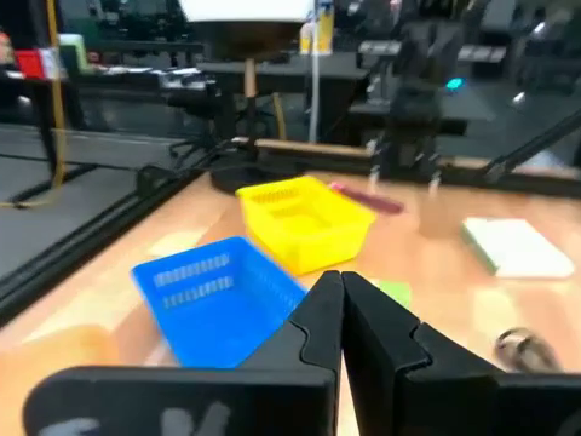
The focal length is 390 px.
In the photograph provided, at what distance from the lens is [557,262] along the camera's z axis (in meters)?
0.454

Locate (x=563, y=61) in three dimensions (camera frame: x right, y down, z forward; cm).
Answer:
(214.5, -123.2, 302.1)

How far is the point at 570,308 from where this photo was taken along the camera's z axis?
0.401 m

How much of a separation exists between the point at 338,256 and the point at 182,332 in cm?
19.4

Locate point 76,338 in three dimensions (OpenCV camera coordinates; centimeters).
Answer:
(-14.7, 8.3, 26.9)

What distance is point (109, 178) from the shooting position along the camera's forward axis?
3.096 metres

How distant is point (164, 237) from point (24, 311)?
6.90 inches

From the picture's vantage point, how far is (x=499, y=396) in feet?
0.112

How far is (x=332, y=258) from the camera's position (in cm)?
45.2

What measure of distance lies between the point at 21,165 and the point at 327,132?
10.801 feet

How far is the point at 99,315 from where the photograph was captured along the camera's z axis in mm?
375

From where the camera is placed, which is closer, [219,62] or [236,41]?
[236,41]

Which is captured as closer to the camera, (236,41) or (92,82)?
(236,41)

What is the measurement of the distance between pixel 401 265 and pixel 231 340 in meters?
0.226

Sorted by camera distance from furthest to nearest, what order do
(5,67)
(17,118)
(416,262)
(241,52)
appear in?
(17,118), (5,67), (241,52), (416,262)

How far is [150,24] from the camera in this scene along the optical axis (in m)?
3.464

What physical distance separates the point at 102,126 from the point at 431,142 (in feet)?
13.698

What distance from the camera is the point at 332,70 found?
1053 mm

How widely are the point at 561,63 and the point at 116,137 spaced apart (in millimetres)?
4114

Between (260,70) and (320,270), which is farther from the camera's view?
(260,70)

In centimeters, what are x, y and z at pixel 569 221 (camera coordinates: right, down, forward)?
(42.7, 0.5, 58.7)

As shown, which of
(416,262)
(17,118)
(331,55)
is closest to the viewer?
(416,262)

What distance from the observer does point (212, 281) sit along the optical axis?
39.7 centimetres
